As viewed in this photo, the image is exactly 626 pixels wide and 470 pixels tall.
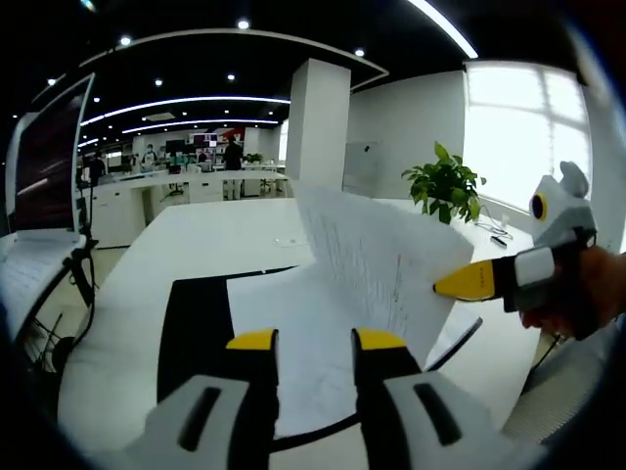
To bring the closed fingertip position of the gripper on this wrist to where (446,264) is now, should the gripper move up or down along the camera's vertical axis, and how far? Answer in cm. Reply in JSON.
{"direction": "up", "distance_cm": 3.5}

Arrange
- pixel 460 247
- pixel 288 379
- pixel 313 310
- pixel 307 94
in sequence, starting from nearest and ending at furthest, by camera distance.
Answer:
pixel 460 247
pixel 288 379
pixel 313 310
pixel 307 94

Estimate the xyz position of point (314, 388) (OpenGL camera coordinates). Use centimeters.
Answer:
(-0.1, -16.1, -17.3)

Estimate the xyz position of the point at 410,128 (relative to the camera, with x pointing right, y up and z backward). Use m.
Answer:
(1.395, 1.560, -2.505)

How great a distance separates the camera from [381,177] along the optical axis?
309.3cm

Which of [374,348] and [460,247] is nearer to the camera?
[374,348]

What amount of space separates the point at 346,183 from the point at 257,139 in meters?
4.104

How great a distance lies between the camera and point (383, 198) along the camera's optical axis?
3.091 meters

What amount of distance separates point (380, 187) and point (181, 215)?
2989mm

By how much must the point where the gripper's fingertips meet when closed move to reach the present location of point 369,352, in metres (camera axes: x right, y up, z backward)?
(0.020, 0.007, 0.039)

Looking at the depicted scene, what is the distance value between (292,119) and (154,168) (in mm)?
4008

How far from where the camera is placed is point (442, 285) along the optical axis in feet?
0.426

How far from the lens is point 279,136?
234.90 inches

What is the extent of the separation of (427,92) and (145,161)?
6268mm

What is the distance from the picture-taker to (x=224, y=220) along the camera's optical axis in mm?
680

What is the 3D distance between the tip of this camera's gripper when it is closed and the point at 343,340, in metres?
0.148

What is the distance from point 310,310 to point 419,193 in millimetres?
796

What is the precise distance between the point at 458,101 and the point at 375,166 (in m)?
1.745

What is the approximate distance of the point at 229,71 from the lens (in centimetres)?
284.4

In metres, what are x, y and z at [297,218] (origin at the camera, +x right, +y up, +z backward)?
(-0.065, 0.060, -0.755)

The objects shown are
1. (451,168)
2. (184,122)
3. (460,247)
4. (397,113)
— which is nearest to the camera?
(460,247)

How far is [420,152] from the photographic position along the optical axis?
2425 millimetres

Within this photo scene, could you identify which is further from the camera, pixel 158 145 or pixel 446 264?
pixel 158 145

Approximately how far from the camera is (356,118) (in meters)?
3.489

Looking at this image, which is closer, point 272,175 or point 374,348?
point 374,348

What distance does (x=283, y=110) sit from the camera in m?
5.492

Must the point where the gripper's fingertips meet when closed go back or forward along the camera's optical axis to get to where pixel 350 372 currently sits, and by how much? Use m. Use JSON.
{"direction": "forward", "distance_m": 0.076}
